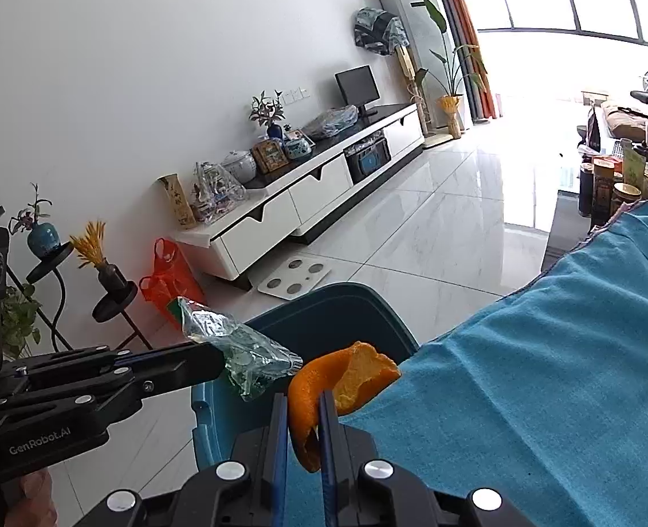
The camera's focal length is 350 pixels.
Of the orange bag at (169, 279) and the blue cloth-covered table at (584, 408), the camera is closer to the blue cloth-covered table.
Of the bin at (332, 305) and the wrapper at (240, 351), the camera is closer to the wrapper.
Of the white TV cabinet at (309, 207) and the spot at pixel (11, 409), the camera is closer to the spot at pixel (11, 409).
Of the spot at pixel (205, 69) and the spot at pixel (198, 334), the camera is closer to the spot at pixel (198, 334).
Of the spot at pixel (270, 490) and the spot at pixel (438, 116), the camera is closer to the spot at pixel (270, 490).
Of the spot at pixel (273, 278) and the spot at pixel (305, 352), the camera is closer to the spot at pixel (305, 352).
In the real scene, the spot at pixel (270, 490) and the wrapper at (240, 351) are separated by 4.2 inches, point to point.
